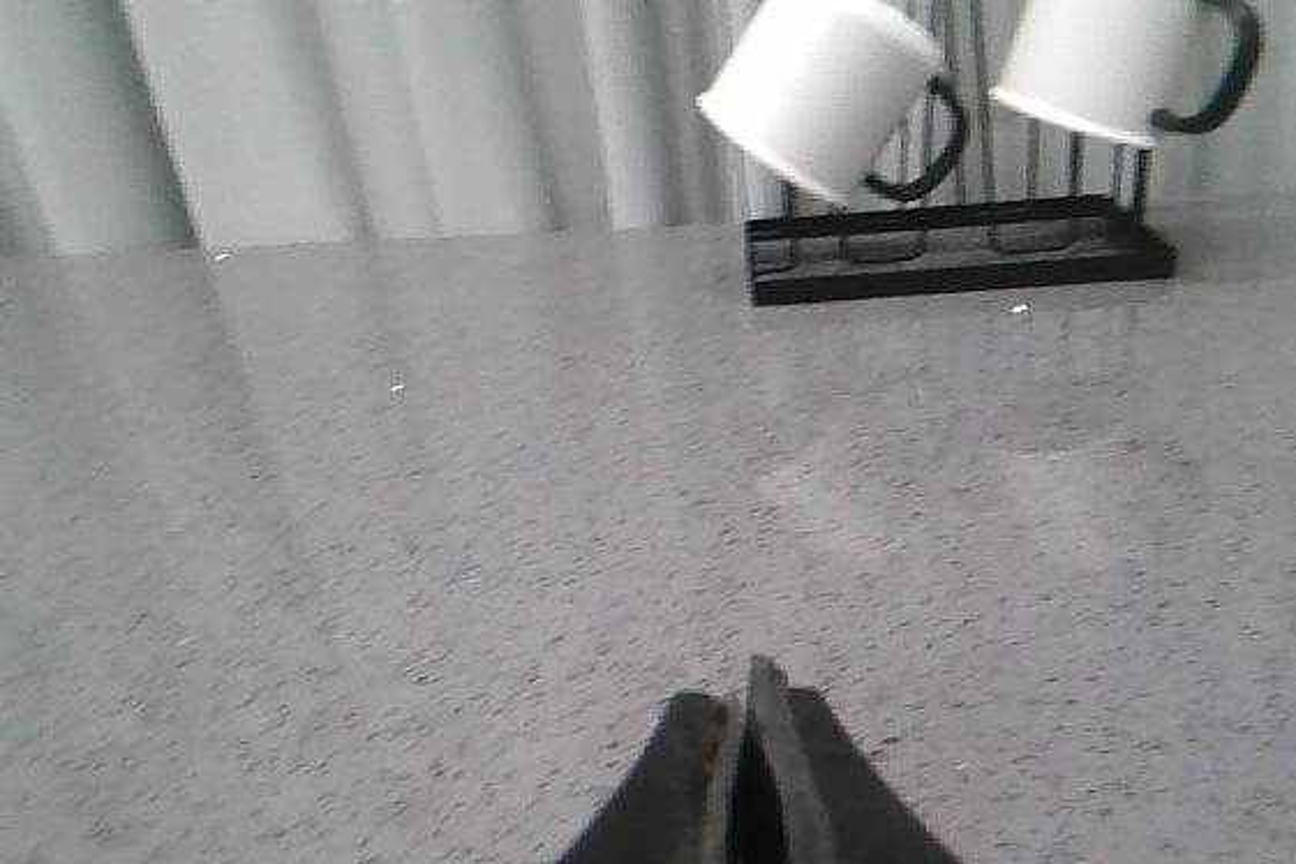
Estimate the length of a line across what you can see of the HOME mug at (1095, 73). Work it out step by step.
Real size ~ 10.9 cm
Edge pixels: (1003, 73), (1250, 73)
Size in the image = 1250 - 1003 = 247 px
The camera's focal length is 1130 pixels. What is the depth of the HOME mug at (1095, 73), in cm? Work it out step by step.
Distance from the camera = focal length * real size / size in the image = 1130 * 10.9 / 247 = 49.9 cm
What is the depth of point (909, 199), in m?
0.585
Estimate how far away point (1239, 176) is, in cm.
75.4
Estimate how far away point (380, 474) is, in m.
0.454
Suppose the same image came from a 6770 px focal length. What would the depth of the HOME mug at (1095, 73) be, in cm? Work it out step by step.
Distance from the camera = focal length * real size / size in the image = 6770 * 10.9 / 247 = 298.8 cm
